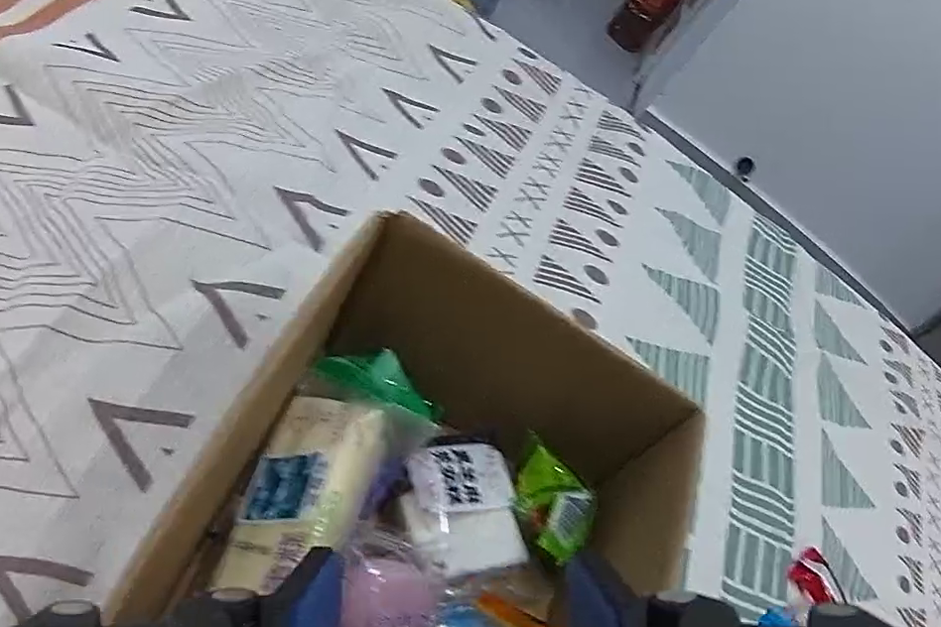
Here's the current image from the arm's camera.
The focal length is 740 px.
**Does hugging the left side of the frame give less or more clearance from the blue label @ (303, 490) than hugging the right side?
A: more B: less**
B

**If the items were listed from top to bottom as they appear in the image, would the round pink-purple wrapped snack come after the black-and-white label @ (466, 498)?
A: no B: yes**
B

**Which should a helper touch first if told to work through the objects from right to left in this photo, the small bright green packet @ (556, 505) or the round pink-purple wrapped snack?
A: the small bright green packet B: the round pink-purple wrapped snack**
A

